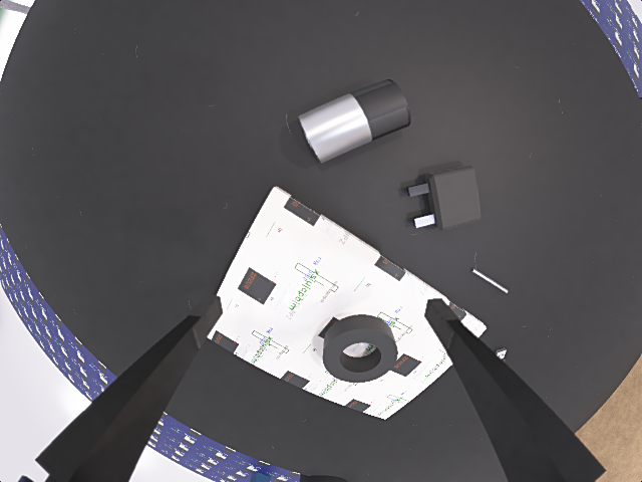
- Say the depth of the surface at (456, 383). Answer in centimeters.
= 21.6
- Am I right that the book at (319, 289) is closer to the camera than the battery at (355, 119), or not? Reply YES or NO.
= NO
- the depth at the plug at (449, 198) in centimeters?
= 15.0
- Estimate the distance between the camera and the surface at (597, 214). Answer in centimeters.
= 15.3
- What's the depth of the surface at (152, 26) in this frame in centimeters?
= 13.1
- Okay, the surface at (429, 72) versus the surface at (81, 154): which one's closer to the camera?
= surface at (429, 72)
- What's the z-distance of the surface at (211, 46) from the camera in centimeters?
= 14.0
